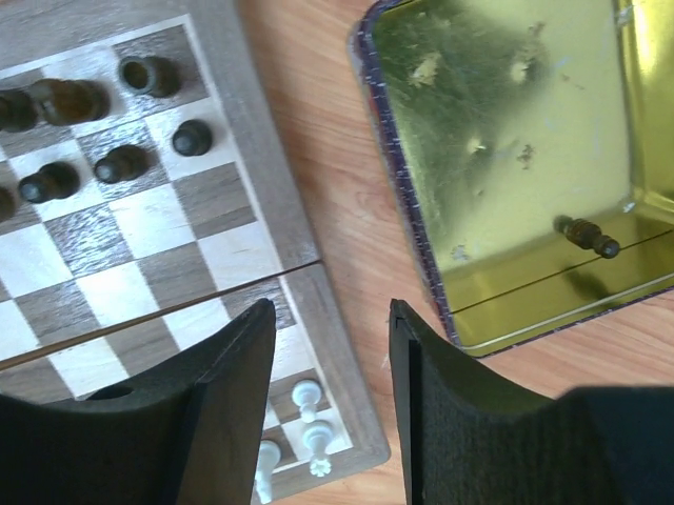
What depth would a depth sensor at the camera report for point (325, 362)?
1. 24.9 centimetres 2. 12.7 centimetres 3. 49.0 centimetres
1

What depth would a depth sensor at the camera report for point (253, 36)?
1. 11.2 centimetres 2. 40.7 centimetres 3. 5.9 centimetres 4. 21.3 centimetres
4

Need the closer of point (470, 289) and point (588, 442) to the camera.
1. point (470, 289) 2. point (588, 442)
2

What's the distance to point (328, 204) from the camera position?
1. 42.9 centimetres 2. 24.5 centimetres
2

